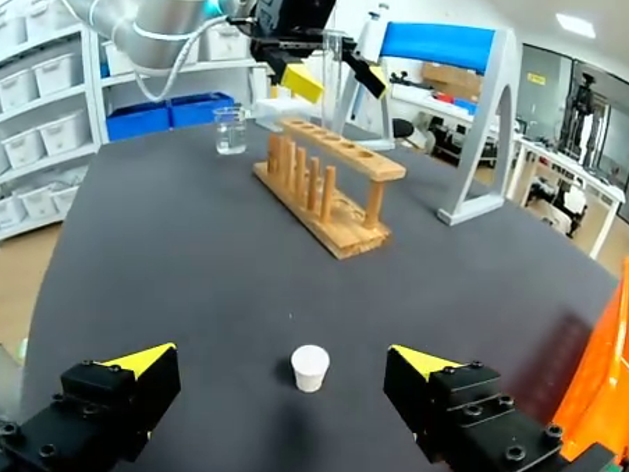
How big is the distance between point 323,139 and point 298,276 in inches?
6.32

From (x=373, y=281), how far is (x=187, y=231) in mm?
202

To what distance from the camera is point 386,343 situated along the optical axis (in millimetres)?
200

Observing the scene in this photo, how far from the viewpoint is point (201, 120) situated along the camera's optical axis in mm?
1686

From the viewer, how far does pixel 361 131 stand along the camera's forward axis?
72.7cm

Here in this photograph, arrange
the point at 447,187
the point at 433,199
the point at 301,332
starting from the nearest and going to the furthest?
the point at 301,332
the point at 433,199
the point at 447,187

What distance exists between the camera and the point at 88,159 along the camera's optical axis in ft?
5.420

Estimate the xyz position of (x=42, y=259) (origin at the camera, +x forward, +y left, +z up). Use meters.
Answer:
(1.264, 1.718, -0.135)

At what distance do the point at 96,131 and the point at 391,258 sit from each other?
1.945m

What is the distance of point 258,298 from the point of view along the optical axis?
229 mm

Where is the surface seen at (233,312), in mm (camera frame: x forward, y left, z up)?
(214, 62, -59)

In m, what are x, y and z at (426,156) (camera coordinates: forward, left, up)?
(0.601, -0.250, 0.175)

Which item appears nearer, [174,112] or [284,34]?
[284,34]

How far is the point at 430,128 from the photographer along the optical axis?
3.187m

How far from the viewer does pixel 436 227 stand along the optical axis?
0.346 m

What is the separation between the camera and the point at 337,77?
0.284 m

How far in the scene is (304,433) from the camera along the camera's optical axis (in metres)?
0.140

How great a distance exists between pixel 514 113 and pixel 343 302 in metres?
0.358

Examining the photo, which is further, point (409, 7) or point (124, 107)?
point (409, 7)

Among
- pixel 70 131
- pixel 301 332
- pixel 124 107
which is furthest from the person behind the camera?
pixel 124 107

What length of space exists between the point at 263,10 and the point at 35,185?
233.7cm

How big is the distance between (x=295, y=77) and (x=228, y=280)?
0.192 m

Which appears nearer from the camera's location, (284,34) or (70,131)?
(284,34)
